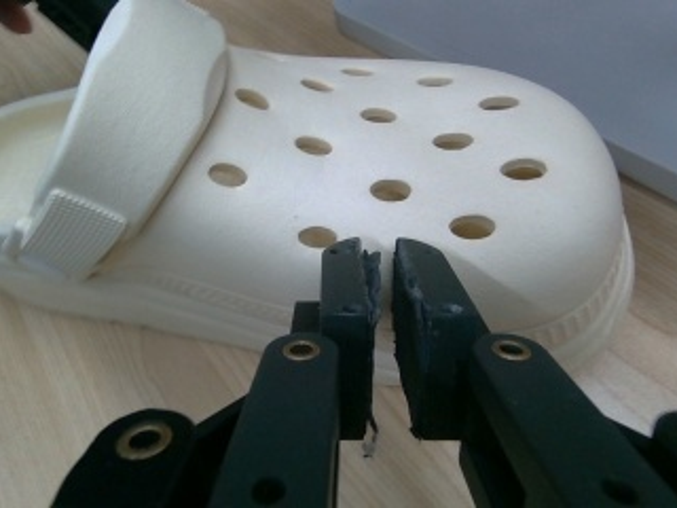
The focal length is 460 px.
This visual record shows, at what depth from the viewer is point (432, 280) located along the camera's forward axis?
0.087 meters

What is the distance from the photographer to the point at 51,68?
30.9 cm

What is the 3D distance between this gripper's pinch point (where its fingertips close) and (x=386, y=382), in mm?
51

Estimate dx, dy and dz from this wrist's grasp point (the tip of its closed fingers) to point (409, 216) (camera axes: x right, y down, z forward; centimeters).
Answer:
(0.9, -1.8, 0.7)

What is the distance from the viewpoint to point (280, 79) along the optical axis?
0.552 ft

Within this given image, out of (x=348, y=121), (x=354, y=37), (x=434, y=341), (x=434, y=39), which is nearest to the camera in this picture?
(x=434, y=341)

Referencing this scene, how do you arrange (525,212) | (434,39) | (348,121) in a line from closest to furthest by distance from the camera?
(525,212)
(348,121)
(434,39)

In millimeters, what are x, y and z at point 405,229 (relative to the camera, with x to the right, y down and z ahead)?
(17, -6, 116)

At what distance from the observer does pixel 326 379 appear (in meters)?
0.065

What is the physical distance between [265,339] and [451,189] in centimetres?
7.7

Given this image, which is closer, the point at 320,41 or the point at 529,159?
the point at 529,159

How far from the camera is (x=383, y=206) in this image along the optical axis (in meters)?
0.124

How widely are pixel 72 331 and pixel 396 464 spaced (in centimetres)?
14.7

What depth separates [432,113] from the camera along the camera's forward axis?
0.159 meters

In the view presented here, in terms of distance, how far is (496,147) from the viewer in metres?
0.137

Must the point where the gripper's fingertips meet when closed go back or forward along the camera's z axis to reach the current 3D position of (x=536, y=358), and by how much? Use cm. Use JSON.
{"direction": "back", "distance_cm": 4.2}

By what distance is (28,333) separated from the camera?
0.664 feet

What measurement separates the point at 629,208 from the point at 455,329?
127 mm

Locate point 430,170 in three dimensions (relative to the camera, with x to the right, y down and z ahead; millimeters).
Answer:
(27, -24, 134)

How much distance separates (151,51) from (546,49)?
0.544ft

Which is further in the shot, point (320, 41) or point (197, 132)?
point (320, 41)

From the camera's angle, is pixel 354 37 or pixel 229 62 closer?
pixel 229 62

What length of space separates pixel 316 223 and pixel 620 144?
0.123 meters

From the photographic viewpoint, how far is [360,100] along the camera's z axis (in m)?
0.167

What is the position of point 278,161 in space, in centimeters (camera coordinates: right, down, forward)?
(-1.8, -2.7, 13.7)

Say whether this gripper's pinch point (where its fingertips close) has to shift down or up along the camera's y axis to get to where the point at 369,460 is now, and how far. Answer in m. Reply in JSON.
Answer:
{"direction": "down", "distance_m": 0.057}

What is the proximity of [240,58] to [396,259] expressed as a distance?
0.110 m
